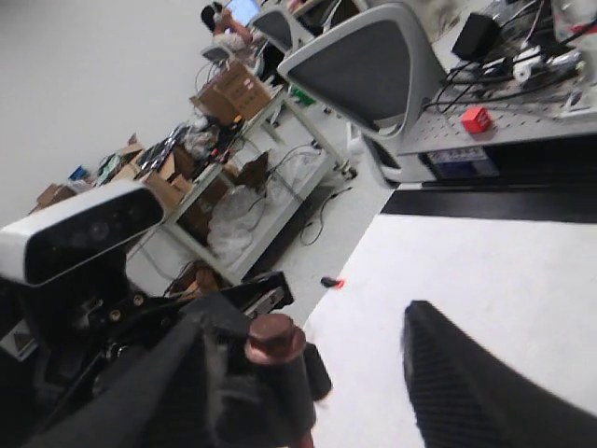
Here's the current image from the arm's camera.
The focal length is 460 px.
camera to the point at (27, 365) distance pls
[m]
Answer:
Measured from the camera, the point at (27, 365) is 0.24 m away.
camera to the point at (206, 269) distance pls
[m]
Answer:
Measured from the camera, the point at (206, 269) is 2.50 m away.
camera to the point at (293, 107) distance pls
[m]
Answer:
Measured from the camera, the point at (293, 107) is 2.56 m away.
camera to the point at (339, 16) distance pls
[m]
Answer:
Measured from the camera, the point at (339, 16) is 3.28 m away.
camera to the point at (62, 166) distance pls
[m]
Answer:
Measured from the camera, the point at (62, 166) is 3.84 m away.
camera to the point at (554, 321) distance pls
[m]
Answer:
Measured from the camera, the point at (554, 321) is 0.51 m away.
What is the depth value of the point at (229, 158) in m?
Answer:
The camera sees the point at (229, 158) at a depth of 2.33 m.
